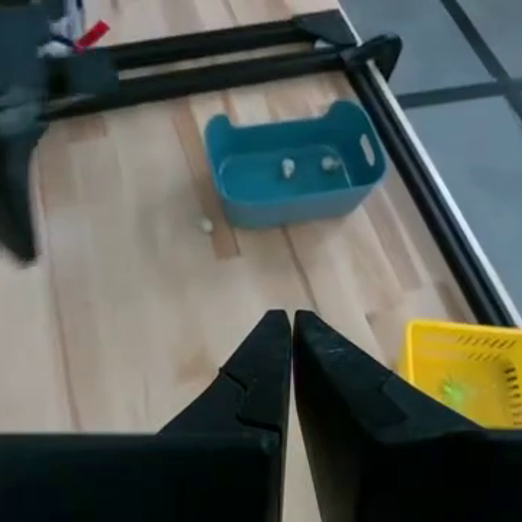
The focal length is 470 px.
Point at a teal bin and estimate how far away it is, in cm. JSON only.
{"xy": [297, 168], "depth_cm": 47.6}
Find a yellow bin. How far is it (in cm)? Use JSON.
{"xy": [482, 367], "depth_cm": 39.1}
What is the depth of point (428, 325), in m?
0.353
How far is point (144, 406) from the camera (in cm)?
36.7
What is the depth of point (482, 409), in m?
0.380
